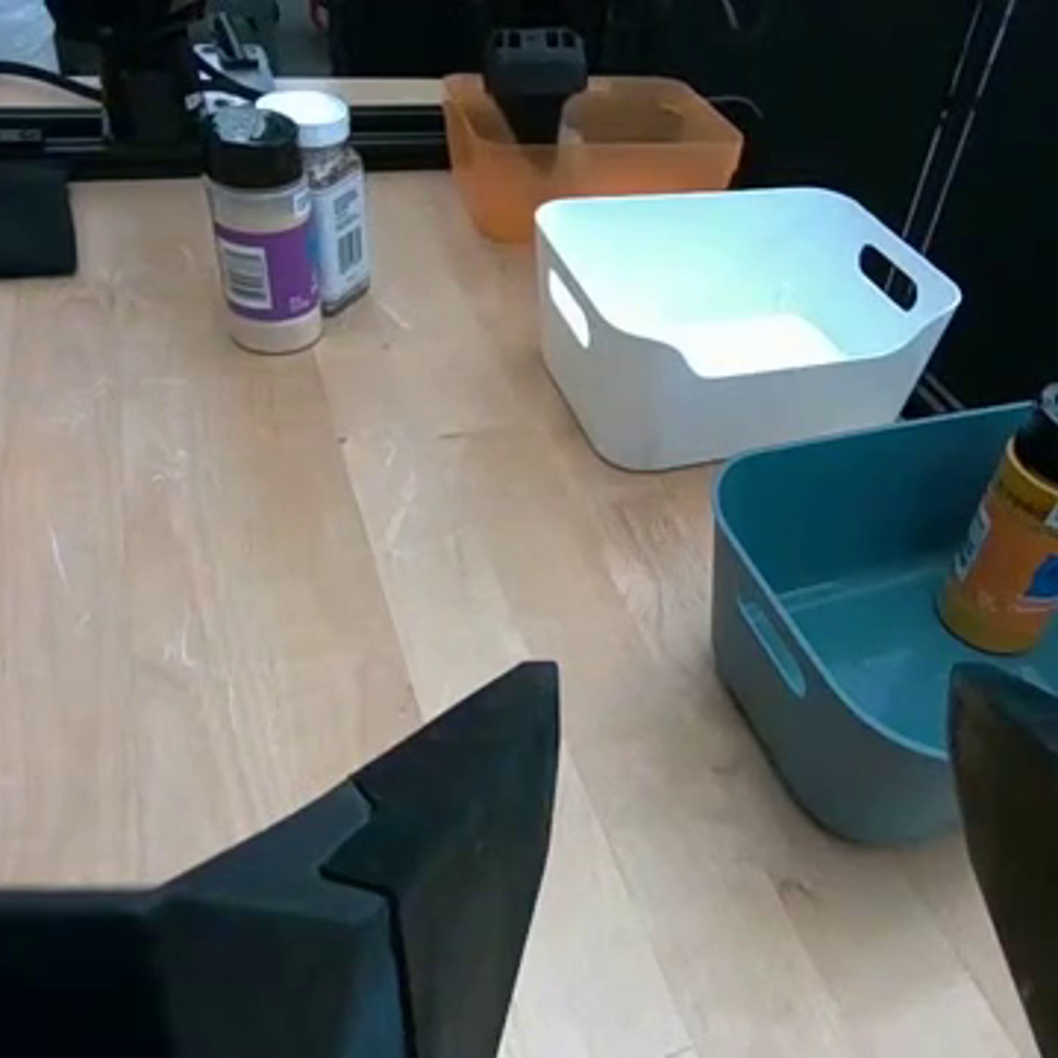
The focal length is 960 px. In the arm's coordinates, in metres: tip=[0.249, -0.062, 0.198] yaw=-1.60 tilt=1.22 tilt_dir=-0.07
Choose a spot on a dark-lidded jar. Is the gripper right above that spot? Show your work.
Dark-lidded jar: at (1033, 521)
Spot straight below the gripper: below the picture
Error right in the picture ≈ 0.142 m
Error up in the picture ≈ 0.207 m
Picture right, in the arm's axes = (cos(yaw), sin(yaw)) = (cos(-1.60), sin(-1.60)) = (-0.029, -1.000)
Picture up, in the arm's axes = (-sin(yaw), cos(yaw)) = (1.000, -0.029)
Move = error right × picture right + error up × picture up = 0.142 × (-0.029, -1.000) + 0.207 × (1.000, -0.029) = (0.203, -0.148) m
Goal = tip + move = (0.249, -0.062) + (0.203, -0.148) = (0.452, -0.210) m
Length of the move = √(0.203² + (-0.148)²) = 0.251 m
Lined up (within 0.02 m)? 0.251 ≥ 0.02, so no
